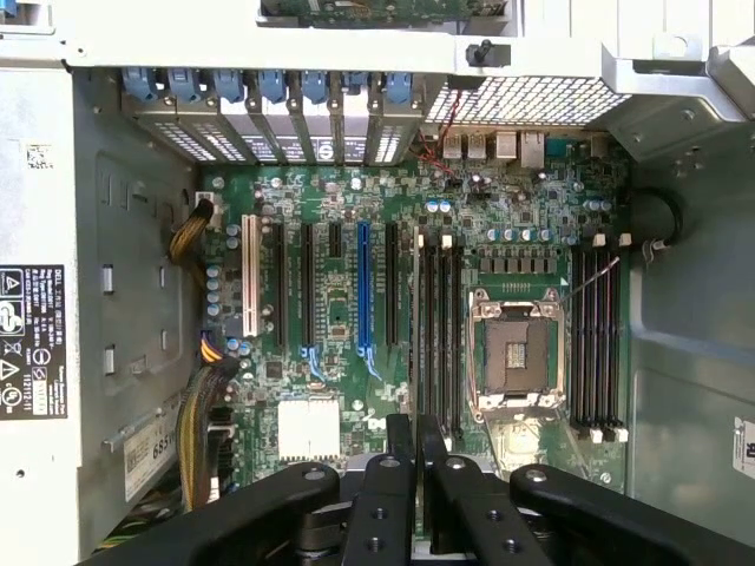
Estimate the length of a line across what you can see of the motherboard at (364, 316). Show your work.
Real span ≈ 32.2 cm
Edges: (204, 316), (627, 316)
Span in the image = 627 - 204 = 423 px
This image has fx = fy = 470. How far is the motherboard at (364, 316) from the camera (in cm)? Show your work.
Depth = focal length * real span / span in the image = 470 * 32.2 / 423 = 35.8 cm
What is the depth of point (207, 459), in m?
0.269
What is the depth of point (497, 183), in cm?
35.0
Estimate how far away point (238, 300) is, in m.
0.339
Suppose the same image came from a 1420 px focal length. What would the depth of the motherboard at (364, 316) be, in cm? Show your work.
Depth = focal length * real span / span in the image = 1420 * 32.2 / 423 = 108.1 cm
